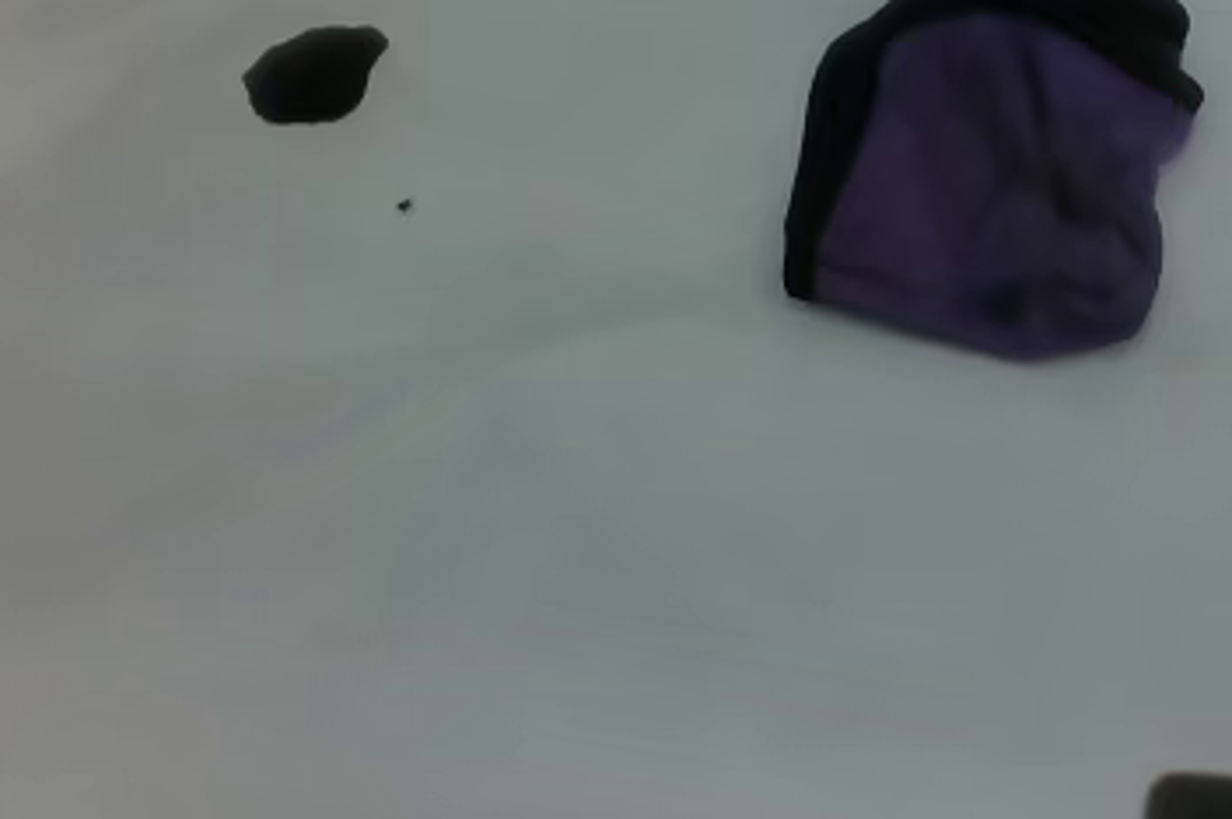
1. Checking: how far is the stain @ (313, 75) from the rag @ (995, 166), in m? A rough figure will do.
Approximately 0.20 m.
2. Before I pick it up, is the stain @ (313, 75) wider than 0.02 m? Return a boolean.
True
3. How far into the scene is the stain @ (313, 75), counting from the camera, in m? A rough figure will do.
It's about 0.62 m away.
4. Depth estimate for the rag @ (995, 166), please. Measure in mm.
Roughly 563 mm.
